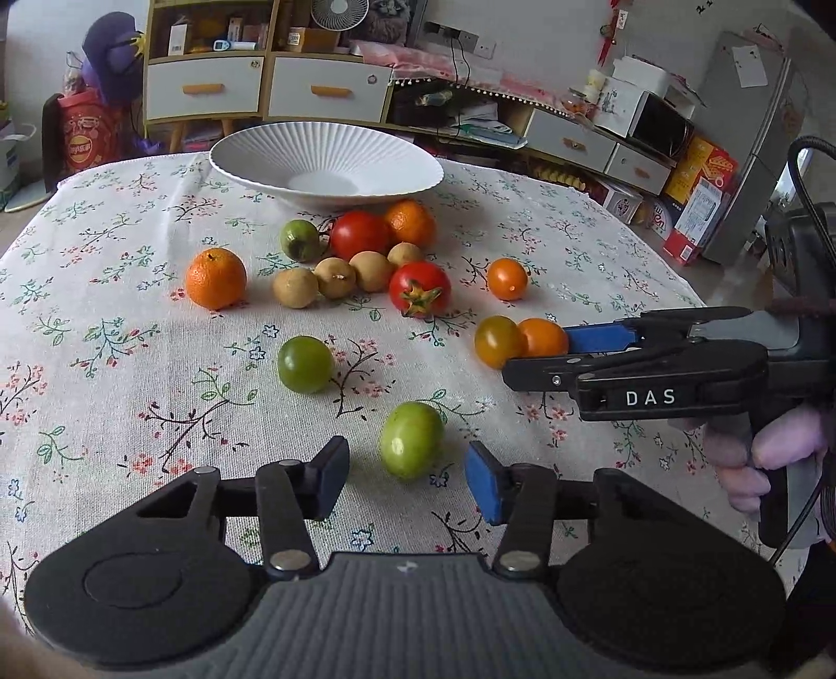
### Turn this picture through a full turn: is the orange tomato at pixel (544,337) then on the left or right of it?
right

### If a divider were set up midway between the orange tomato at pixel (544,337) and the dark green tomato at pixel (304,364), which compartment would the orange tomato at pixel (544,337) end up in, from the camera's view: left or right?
right

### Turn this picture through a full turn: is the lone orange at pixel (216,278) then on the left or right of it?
left

